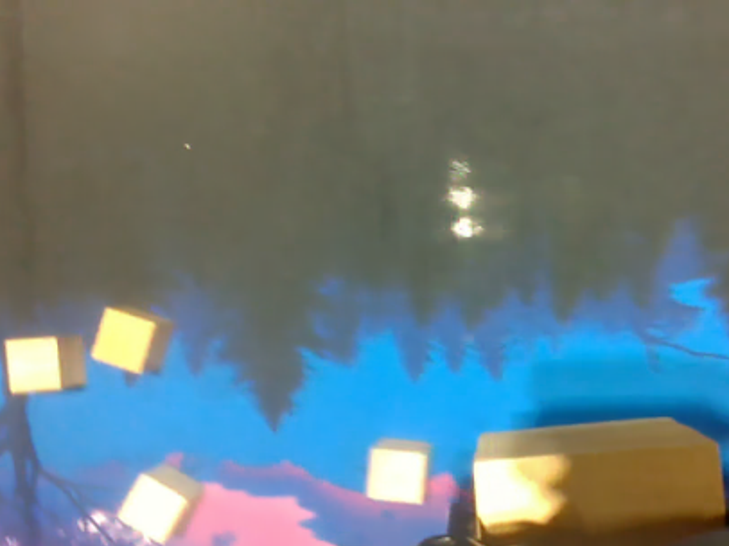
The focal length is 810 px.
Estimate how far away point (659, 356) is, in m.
0.47
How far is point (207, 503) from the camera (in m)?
0.49
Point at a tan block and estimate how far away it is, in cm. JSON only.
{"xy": [43, 360], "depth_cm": 46.1}
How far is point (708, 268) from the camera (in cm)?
46.9
